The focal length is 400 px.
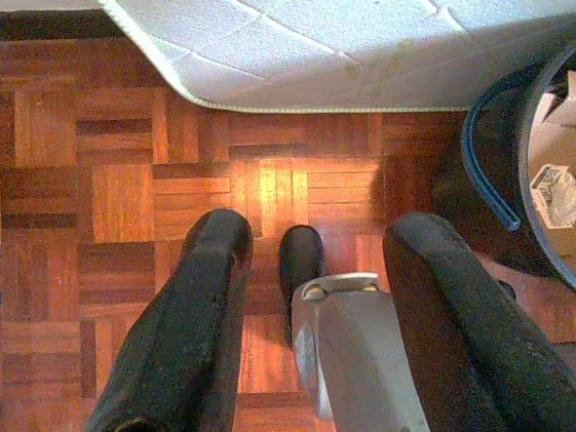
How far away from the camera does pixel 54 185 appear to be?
0.66 metres

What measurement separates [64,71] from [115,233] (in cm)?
28.2

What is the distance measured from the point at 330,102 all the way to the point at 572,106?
29.1 centimetres

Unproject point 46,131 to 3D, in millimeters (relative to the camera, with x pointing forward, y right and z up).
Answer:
(659, -403, 141)

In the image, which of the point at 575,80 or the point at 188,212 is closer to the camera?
the point at 575,80

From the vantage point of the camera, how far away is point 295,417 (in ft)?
2.11

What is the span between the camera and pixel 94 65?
65.0 centimetres

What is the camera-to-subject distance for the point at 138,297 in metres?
0.65

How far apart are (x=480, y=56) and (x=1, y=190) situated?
0.74 meters

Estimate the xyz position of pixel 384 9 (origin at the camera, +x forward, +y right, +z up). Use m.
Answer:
(0.332, 0.082, 0.175)

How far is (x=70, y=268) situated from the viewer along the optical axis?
2.142 ft

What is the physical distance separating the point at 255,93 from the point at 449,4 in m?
0.27

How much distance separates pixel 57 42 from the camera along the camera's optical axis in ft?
2.15

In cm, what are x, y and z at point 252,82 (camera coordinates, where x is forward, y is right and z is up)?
(48.8, -4.3, 16.5)

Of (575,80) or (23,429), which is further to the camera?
(23,429)

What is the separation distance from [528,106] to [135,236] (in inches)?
22.29

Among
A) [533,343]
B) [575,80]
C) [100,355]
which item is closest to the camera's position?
[533,343]

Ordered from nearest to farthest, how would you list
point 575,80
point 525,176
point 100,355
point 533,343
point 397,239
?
point 533,343 → point 397,239 → point 525,176 → point 575,80 → point 100,355

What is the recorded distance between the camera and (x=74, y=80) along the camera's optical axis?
65.1 cm

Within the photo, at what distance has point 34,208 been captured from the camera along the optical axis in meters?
0.66

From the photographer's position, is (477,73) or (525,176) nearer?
(525,176)

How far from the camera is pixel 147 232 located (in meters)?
0.65

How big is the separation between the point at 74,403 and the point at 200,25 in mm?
621
